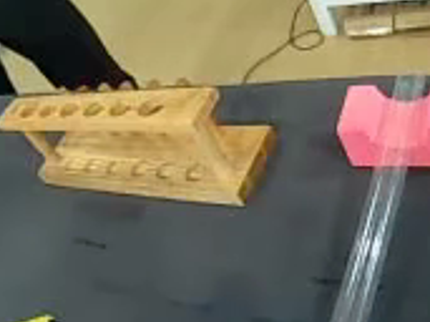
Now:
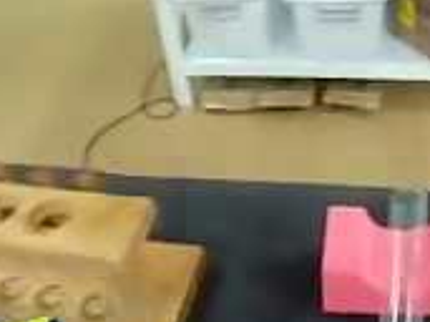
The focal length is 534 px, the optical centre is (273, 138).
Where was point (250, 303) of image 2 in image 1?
[302, 162]
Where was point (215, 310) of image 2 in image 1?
[277, 169]
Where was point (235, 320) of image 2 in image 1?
[290, 175]
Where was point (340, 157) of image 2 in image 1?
out of view
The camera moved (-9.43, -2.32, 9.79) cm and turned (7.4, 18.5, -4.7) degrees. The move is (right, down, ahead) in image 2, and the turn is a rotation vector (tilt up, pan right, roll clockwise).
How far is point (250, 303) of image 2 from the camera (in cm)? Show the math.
Same point in image 1: (302, 162)
Lens distortion: too large to triangulate
Depth ≈ 27.4 cm
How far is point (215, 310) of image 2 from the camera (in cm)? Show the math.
Same point in image 1: (277, 169)
Lens distortion: too large to triangulate
Depth ≈ 27.1 cm
